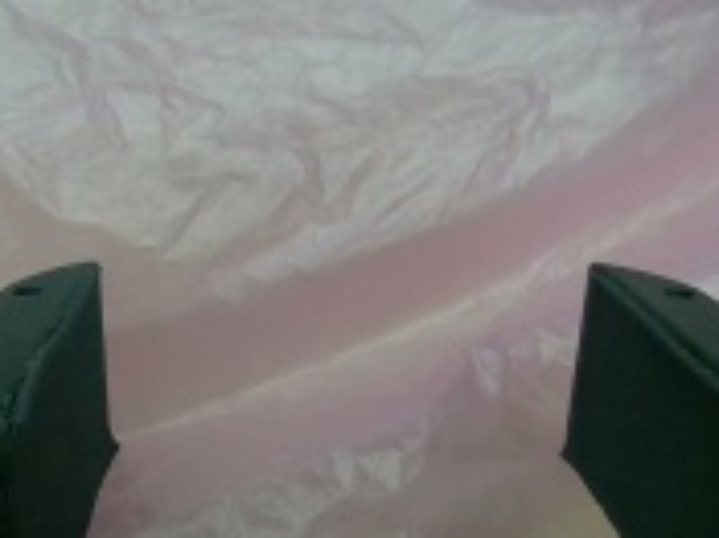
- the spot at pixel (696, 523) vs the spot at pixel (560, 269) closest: the spot at pixel (696, 523)
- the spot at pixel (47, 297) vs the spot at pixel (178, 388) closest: the spot at pixel (47, 297)
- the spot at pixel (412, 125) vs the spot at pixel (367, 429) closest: the spot at pixel (367, 429)
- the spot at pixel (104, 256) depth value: 13.2 cm
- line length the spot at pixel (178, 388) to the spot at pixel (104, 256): 2.5 cm
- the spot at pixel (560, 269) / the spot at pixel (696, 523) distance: 5.9 cm
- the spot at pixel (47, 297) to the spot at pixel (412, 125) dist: 7.7 cm
